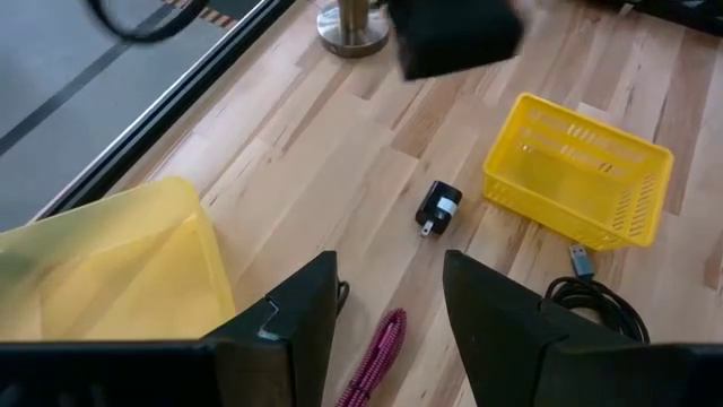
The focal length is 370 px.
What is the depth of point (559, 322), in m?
0.064
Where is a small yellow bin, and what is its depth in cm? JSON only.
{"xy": [576, 174], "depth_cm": 40.8}
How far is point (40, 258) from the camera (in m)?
0.347
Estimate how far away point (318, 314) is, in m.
0.077
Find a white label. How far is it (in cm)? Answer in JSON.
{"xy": [445, 204], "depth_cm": 35.6}
